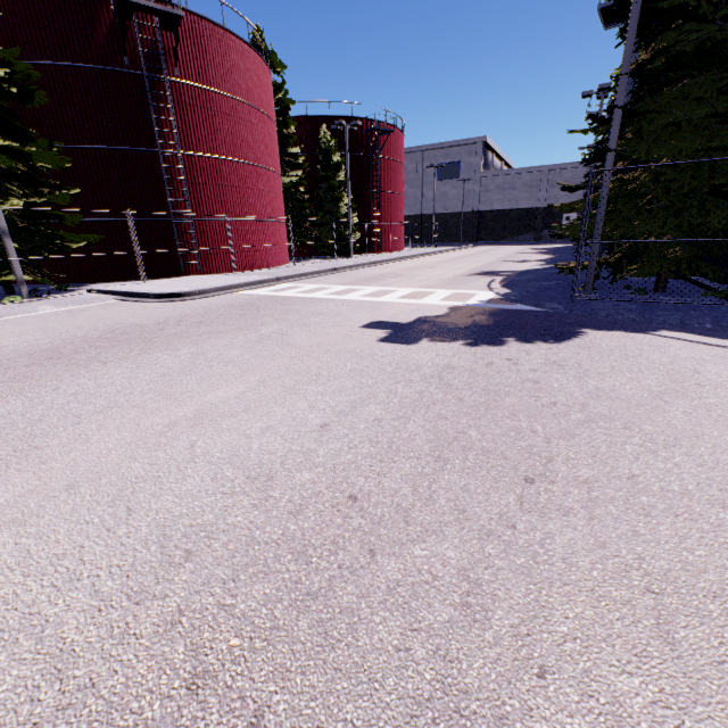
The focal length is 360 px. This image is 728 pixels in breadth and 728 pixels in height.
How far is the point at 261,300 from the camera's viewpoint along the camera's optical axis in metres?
12.1

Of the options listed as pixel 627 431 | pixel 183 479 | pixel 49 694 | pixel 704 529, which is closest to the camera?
pixel 49 694

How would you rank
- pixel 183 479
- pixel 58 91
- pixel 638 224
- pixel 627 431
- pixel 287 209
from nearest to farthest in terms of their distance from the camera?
1. pixel 183 479
2. pixel 627 431
3. pixel 638 224
4. pixel 58 91
5. pixel 287 209

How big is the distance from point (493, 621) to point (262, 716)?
3.86 feet

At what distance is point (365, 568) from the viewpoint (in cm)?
224

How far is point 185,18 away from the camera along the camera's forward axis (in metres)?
17.3

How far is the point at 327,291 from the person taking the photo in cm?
1362

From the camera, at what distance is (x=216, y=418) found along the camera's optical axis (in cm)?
420

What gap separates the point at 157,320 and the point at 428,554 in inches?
381

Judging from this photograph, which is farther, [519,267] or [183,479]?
[519,267]

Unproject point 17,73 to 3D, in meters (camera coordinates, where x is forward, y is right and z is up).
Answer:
(13.55, -12.89, 10.82)

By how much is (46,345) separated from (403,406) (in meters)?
7.82

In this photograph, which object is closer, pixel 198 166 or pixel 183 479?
pixel 183 479

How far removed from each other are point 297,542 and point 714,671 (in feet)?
7.24

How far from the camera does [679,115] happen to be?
8.27m

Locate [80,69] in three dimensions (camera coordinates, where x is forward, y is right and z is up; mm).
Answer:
(15820, -12335, 12780)

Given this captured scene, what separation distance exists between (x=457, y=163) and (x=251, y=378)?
220 feet

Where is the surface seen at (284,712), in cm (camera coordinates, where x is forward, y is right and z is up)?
(157, -34, -151)

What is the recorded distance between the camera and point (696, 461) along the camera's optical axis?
3146 mm

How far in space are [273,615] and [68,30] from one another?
23651 millimetres

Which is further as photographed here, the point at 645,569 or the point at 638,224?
the point at 638,224

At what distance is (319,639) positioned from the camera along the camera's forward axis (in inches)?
72.9

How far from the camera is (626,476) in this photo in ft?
9.81
